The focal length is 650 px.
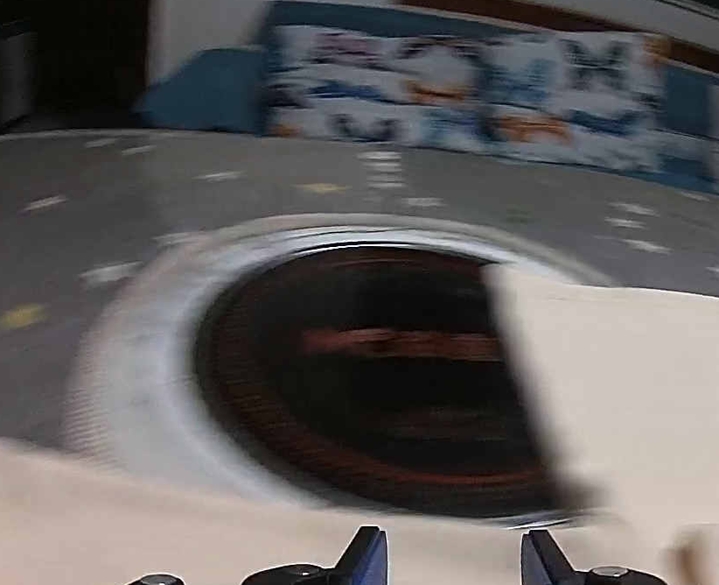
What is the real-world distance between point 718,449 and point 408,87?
68.61 inches

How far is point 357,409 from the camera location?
10.59 inches

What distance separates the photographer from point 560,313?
1.130 feet

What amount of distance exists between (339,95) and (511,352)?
161.2 centimetres

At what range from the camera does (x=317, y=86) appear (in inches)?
71.22

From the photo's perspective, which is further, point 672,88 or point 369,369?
point 672,88

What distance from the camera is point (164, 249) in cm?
38.1

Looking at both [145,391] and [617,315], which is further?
[617,315]

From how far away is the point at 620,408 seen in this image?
0.891 ft

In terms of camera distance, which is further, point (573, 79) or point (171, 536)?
point (573, 79)

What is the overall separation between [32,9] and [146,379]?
357.9 cm

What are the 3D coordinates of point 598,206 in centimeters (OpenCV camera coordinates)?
(20.3, -7.8, 53.0)

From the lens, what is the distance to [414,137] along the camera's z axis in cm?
180.0

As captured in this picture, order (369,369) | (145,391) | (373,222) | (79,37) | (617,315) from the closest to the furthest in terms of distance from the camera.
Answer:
(145,391), (369,369), (617,315), (373,222), (79,37)

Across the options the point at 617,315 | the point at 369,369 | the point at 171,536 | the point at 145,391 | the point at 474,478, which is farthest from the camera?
the point at 617,315

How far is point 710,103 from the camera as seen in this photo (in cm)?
203.5

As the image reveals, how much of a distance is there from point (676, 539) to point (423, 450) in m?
0.103

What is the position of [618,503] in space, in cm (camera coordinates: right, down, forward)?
(9.5, 7.7, 21.8)

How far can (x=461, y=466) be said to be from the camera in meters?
0.241

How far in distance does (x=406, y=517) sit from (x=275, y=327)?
0.133 meters

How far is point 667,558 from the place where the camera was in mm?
190

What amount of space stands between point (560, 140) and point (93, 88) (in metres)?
2.614

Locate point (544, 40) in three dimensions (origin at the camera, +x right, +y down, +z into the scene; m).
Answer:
(0.552, -0.811, 1.891)
